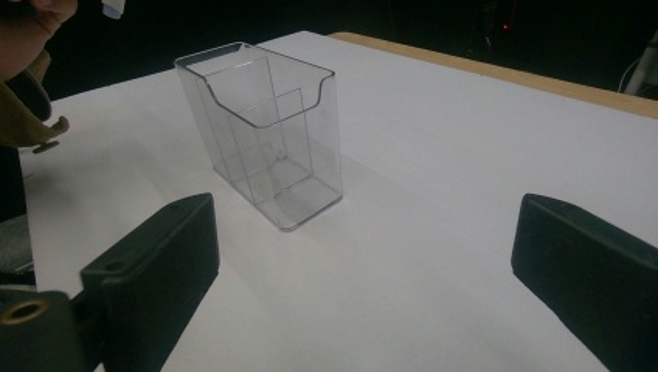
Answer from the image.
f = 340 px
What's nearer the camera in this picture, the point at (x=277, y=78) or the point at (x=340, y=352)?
The point at (x=340, y=352) is closer.
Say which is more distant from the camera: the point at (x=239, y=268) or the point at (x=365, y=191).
the point at (x=365, y=191)
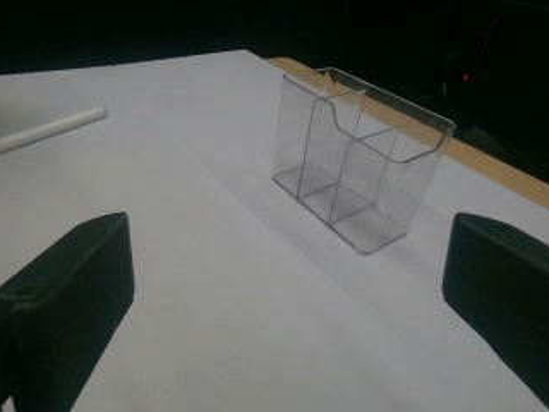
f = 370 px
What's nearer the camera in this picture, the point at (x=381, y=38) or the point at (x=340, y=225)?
The point at (x=340, y=225) is closer.
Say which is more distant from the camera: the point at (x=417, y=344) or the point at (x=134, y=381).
the point at (x=417, y=344)
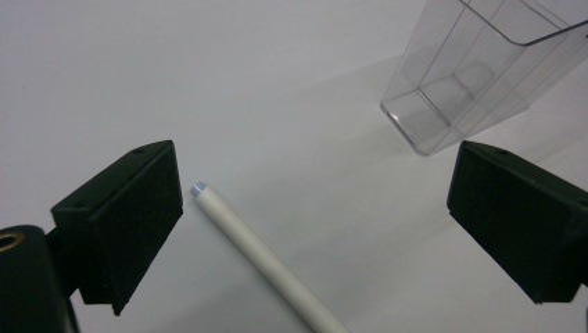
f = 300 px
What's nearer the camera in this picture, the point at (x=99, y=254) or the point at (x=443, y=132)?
The point at (x=99, y=254) is closer.
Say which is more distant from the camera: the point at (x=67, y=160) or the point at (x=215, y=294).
the point at (x=67, y=160)
